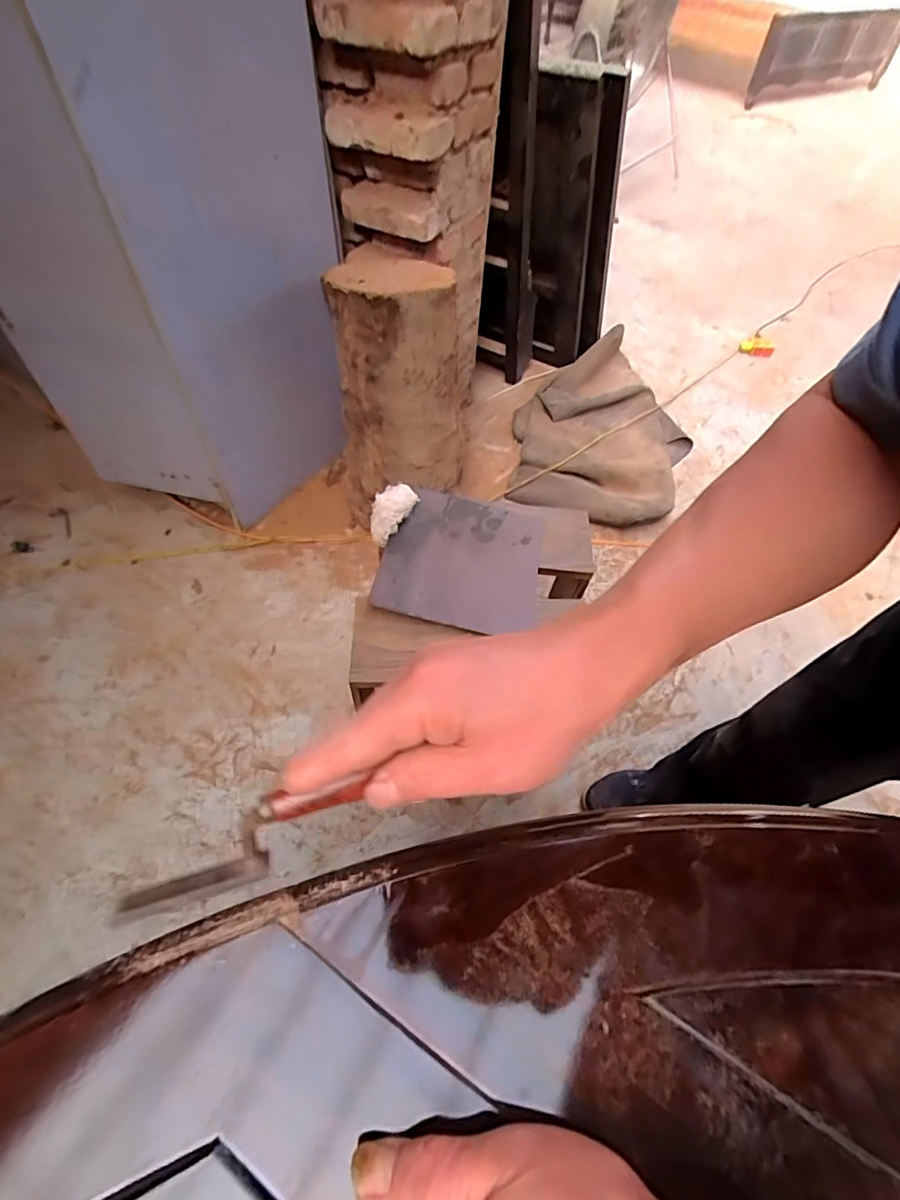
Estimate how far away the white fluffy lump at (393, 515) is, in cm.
85.4
